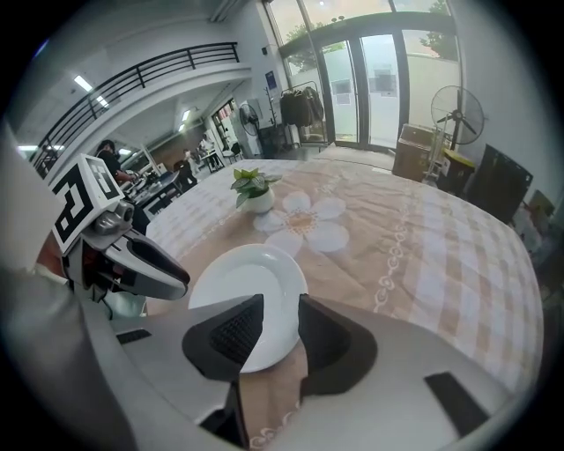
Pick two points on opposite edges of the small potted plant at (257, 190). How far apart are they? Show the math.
Physical span ≈ 7.9 cm
Opposite edges: (233, 184), (273, 195)
Span in pixels = √((273 − 233)² + (195 − 184)²) = 41 px
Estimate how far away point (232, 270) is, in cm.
17.8
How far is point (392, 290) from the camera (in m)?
0.116
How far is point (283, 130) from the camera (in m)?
2.830
